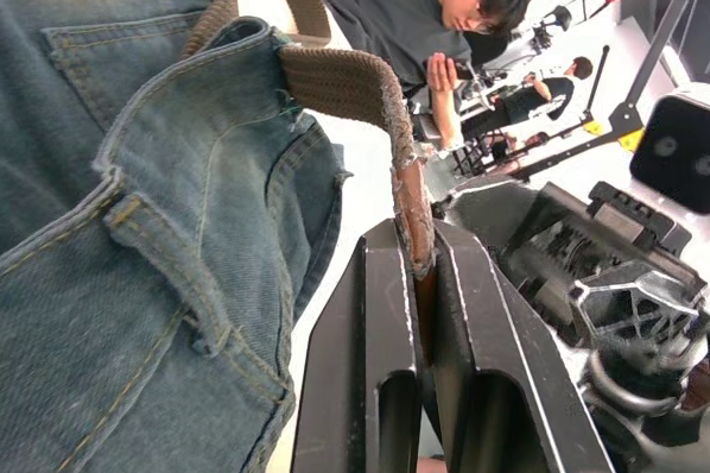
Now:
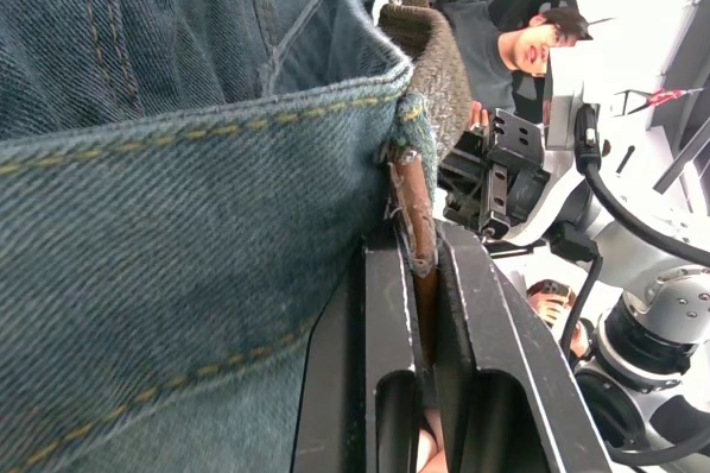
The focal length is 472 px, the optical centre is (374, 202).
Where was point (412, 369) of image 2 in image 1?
on the gripper
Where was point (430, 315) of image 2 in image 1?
on the gripper
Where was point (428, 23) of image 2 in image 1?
moved
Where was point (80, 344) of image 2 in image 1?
out of view
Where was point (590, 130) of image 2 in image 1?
moved
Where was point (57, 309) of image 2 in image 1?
out of view
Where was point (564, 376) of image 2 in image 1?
on the gripper
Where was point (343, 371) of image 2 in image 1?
on the gripper
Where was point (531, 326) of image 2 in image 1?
on the gripper
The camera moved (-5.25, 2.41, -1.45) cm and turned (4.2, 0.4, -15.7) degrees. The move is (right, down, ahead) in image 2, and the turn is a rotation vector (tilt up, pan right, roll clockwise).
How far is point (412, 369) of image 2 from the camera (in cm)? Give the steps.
Same point in image 1: it moves with the camera, so can't triangulate
Depth by eye ≈ 6.0 cm
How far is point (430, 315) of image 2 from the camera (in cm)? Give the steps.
Same point in image 1: it moves with the camera, so can't triangulate
Depth by eye ≈ 7.7 cm
